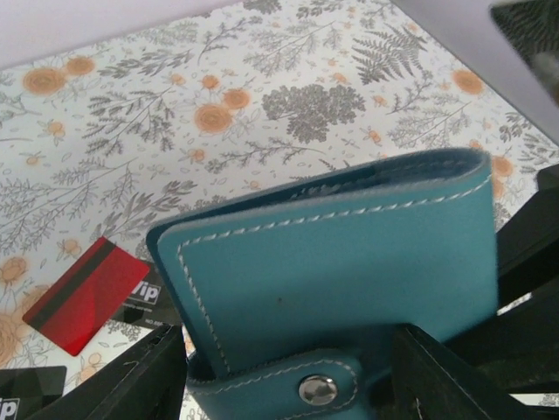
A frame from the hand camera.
Does the card holder at (x=345, y=254) fall outside a 4.1 cm radius around the gripper's fingertips?
A) No B) Yes
Answer: A) No
The red card at (x=79, y=302): which way does the card holder at (x=345, y=254) have to move to get there, right or left?
A) left B) right
Answer: A) left
To reach where the card holder at (x=345, y=254) sits, must the red card at (x=79, y=302) move closer to the camera or farther from the camera?
A) farther B) closer
Answer: B) closer
